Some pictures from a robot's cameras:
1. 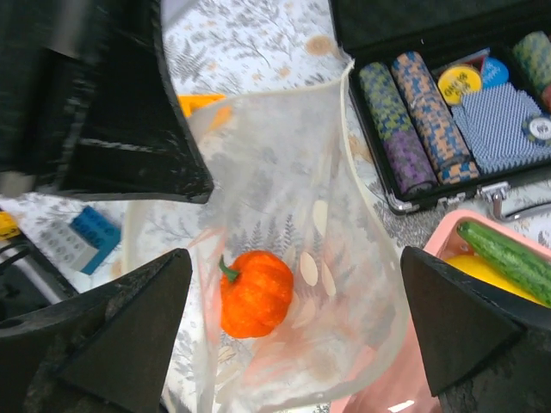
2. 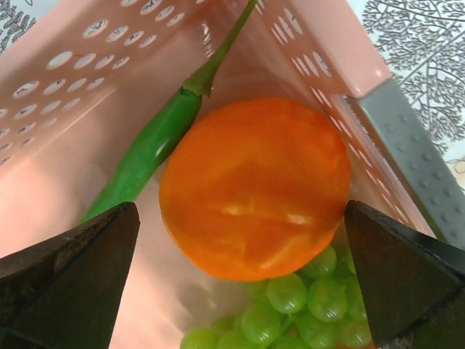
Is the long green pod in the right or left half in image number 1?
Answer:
Right.
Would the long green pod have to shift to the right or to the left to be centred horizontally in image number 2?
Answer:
Right.
